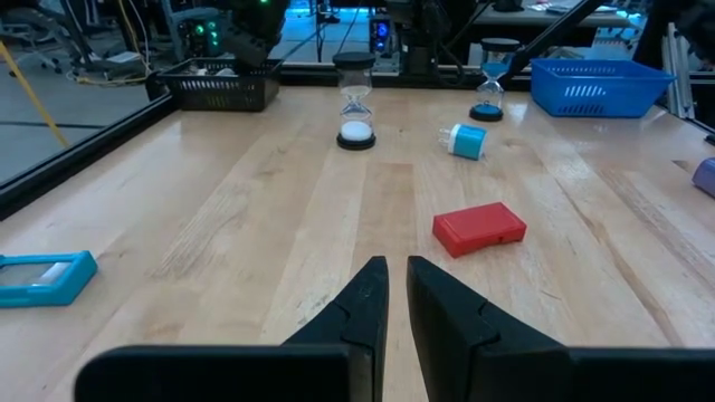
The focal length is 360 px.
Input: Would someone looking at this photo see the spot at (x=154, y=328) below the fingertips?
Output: yes
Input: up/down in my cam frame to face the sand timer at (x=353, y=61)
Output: up
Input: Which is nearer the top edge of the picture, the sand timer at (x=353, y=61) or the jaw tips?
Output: the sand timer at (x=353, y=61)
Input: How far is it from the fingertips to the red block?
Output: 17.3 centimeters
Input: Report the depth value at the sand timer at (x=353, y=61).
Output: 37.0 centimeters
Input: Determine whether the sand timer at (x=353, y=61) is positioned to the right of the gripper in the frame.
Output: no
